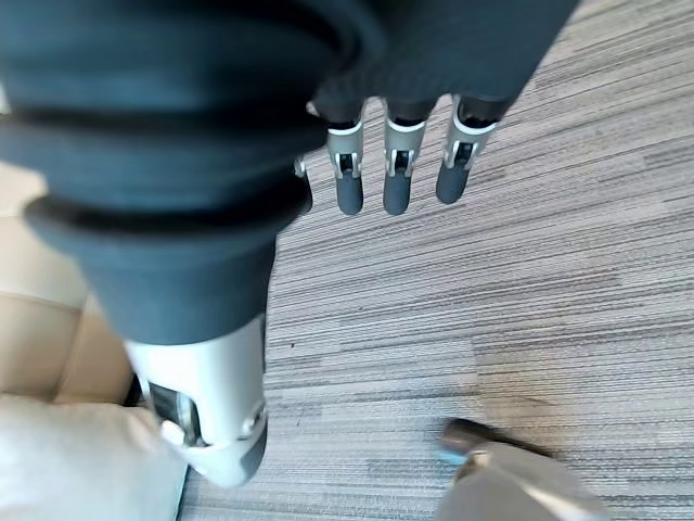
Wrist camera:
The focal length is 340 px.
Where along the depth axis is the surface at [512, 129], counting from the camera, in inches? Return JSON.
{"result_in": 28.7}
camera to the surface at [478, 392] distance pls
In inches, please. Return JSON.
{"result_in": 23.1}
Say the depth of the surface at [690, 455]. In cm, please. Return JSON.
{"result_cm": 46.0}
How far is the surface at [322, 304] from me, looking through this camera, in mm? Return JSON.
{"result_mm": 766}
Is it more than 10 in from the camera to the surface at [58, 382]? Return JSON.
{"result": true}
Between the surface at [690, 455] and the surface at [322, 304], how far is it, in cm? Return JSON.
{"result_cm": 62.3}
